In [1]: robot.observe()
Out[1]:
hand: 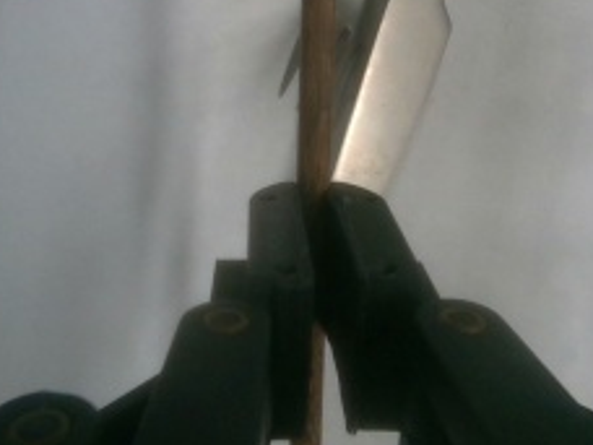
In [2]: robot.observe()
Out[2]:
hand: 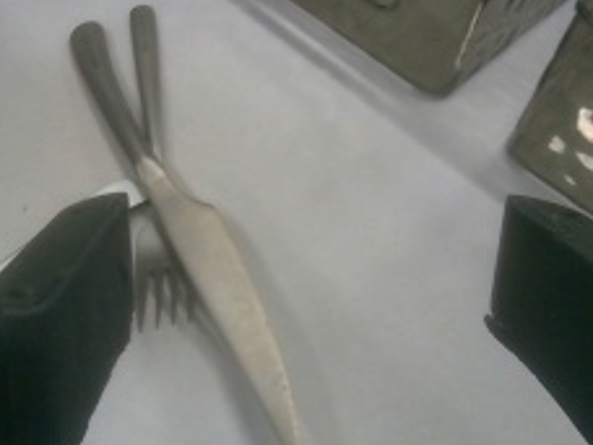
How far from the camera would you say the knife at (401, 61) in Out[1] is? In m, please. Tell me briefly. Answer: It's roughly 0.154 m from the lens.
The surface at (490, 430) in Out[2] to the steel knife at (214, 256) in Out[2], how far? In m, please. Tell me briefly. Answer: Straight line: 0.109 m.
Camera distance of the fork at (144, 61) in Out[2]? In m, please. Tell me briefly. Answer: 0.269 m from the camera.
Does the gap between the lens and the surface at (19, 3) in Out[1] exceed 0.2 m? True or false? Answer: False
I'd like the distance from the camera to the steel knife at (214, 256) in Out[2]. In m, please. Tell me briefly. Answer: Estimated at 0.202 m.
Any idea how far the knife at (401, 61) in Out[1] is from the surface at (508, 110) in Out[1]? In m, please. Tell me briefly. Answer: It's about 0.052 m.
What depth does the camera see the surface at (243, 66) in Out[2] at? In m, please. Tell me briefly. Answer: I'd say 0.274 m.
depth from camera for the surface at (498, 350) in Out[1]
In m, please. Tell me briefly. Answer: 0.065 m from the camera.
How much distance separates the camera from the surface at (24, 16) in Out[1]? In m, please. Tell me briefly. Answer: I'd say 0.136 m.
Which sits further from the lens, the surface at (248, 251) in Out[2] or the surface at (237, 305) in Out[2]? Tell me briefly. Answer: That's the surface at (248, 251) in Out[2].
